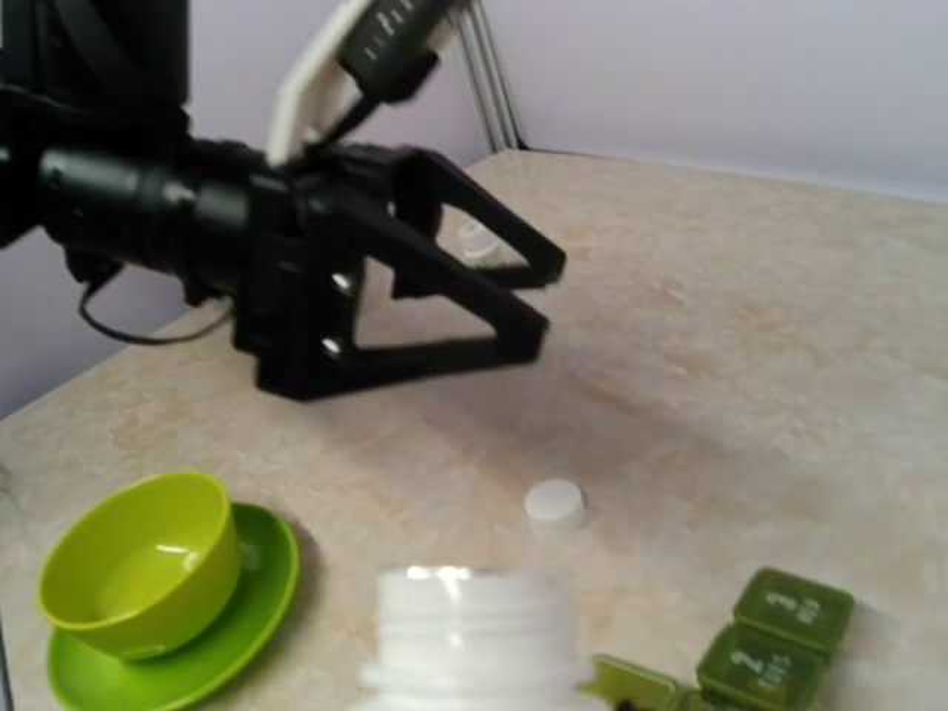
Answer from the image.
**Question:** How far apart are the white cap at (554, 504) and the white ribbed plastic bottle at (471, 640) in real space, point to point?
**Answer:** roughly 29.1 centimeters

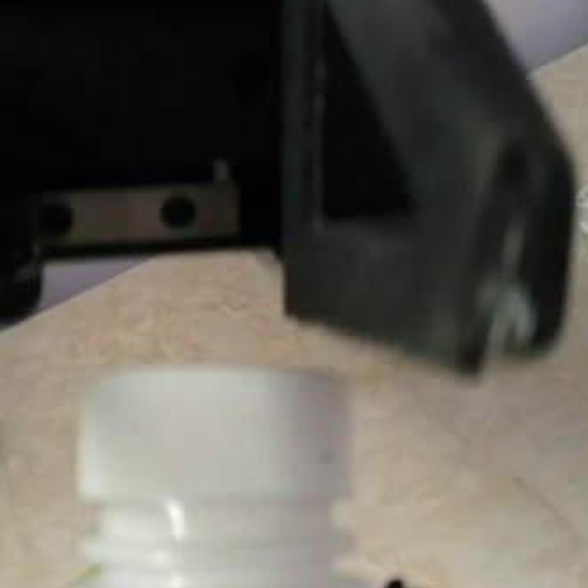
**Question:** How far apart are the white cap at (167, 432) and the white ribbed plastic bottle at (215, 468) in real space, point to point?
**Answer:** roughly 0.5 centimeters

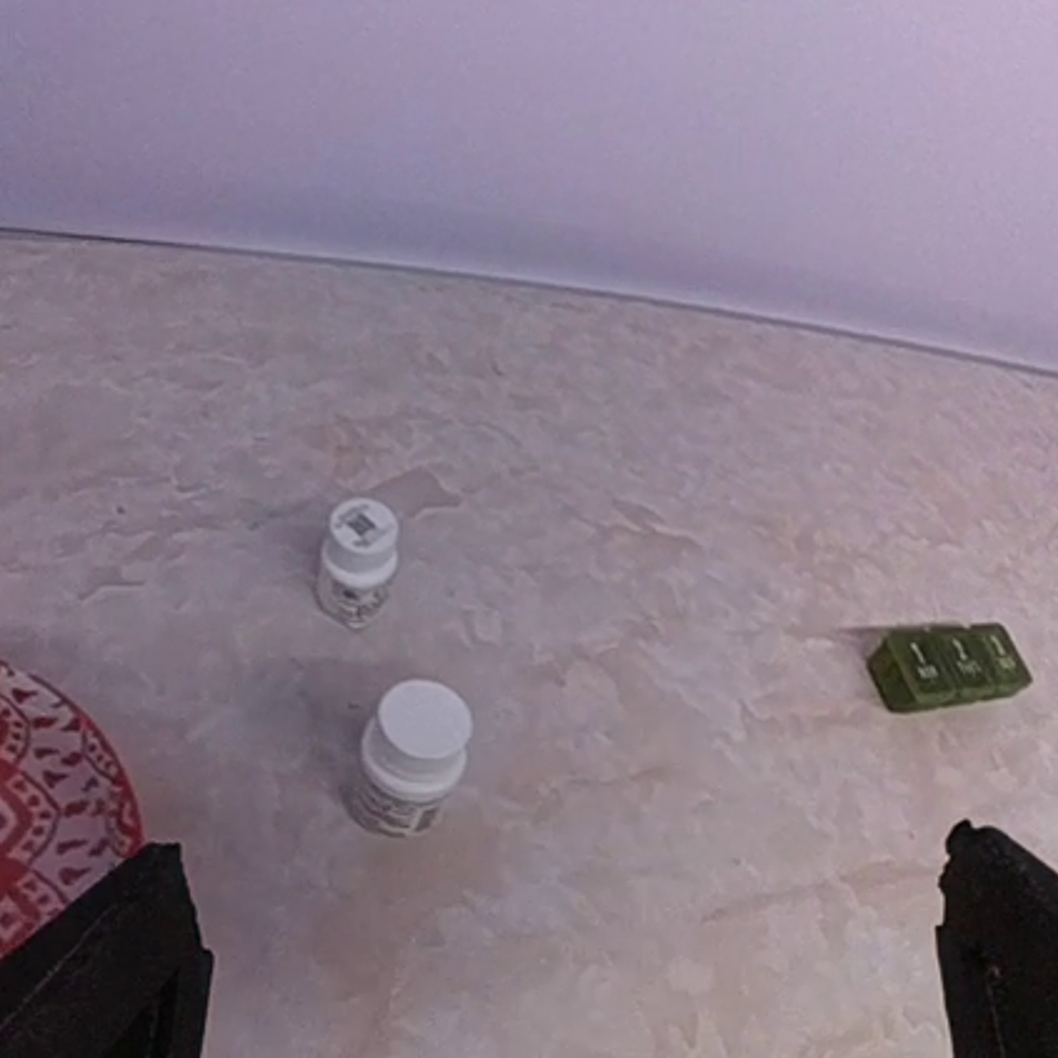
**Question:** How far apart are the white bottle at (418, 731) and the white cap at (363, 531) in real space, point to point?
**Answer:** roughly 8.8 centimeters

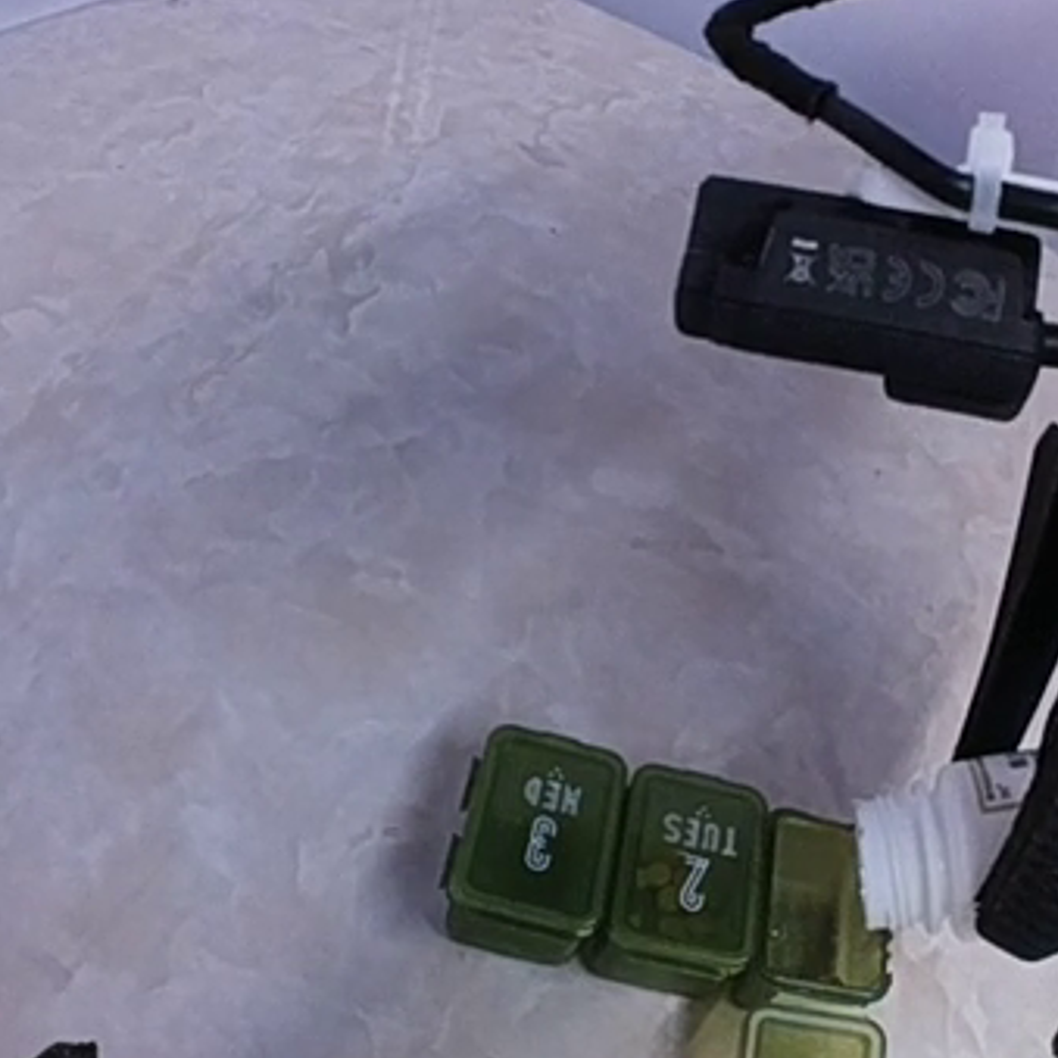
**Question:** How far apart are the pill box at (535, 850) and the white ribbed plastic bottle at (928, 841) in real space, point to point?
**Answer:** roughly 7.1 centimeters

